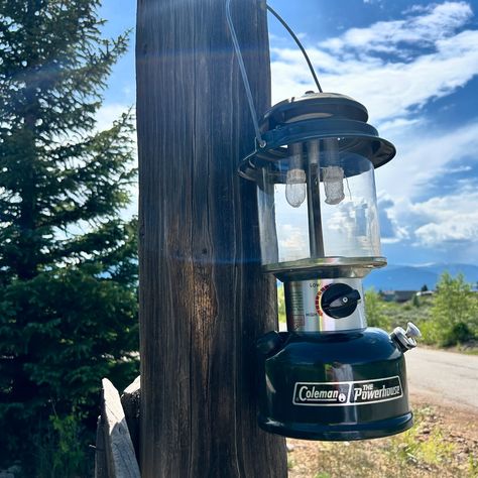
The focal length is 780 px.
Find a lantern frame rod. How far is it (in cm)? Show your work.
Position in the image: (315, 201)
Endpoints: (313, 140), (316, 257)
Apparent span = sqrt((316 - 313)**2 + (257 - 140)**2) = 117 px
Actual span ~ 12.6 cm
Distance from the camera = focal length * actual span / apparent span = 780 * 12.6 / 117 = 84.0 cm
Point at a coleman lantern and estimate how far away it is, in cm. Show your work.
Position in the image: (324, 274)
Endpoints: (309, 93), (339, 438)
Apparent span = sqrt((339 - 309)**2 + (438 - 93)**2) = 346 px
Actual span ~ 36.3 cm
Distance from the camera = focal length * actual span / apparent span = 780 * 36.3 / 346 = 81.8 cm
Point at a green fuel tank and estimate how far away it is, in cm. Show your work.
Position in the image: (334, 384)
Endpoints: (259, 382), (406, 386)
Apparent span = sqrt((406 - 259)**2 + (386 - 382)**2) = 147 px
Actual span ~ 14.9 cm
Distance from the camera = focal length * actual span / apparent span = 780 * 14.9 / 147 = 79.1 cm
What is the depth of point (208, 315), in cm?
83.5
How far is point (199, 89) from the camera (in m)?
0.874
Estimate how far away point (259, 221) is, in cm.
86.6
